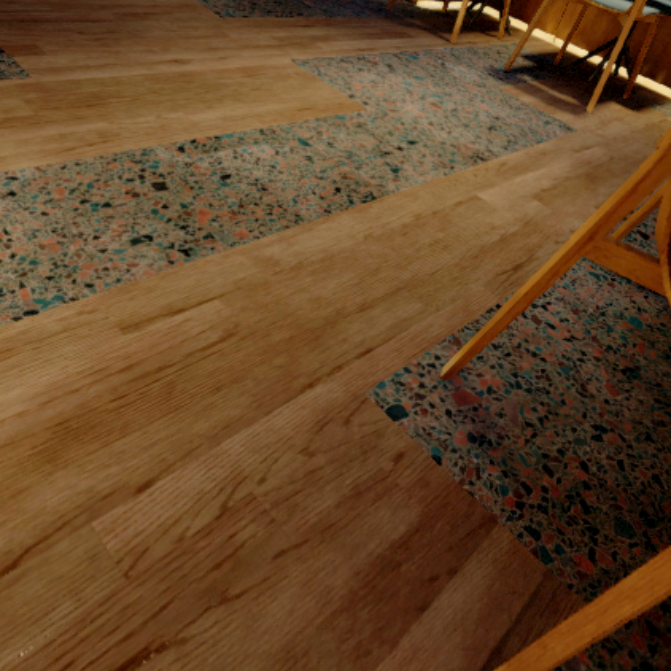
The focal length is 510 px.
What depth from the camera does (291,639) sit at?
0.69 metres

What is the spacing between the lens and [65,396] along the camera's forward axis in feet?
2.90

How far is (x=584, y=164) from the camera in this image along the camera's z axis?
80.6 inches

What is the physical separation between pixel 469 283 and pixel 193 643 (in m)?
0.98

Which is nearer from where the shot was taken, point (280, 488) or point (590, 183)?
point (280, 488)

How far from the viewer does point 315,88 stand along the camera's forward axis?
2.04 meters

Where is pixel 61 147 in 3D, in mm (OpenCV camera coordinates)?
(-726, -506, 1397)

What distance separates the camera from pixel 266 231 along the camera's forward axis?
4.28 feet

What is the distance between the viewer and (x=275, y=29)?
247cm

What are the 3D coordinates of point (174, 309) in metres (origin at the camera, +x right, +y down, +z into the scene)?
(-0.32, -0.06, 1.06)

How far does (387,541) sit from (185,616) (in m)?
0.30

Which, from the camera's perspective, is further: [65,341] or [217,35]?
[217,35]

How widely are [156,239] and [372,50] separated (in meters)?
1.94

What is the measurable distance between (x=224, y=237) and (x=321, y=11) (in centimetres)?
229

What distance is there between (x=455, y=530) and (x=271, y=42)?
2.29 metres

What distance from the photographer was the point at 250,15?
2.55 m

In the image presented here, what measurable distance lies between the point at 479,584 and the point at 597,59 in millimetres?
3933

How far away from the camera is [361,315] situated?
115cm

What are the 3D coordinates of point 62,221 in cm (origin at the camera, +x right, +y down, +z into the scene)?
(-61, -26, 119)

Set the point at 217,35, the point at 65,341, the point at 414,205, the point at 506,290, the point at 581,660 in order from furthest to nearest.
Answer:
the point at 217,35
the point at 414,205
the point at 506,290
the point at 65,341
the point at 581,660

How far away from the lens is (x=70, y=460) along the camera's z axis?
0.81 metres

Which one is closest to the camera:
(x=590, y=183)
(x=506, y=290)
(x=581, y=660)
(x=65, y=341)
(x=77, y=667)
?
(x=77, y=667)

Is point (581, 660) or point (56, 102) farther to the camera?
point (56, 102)
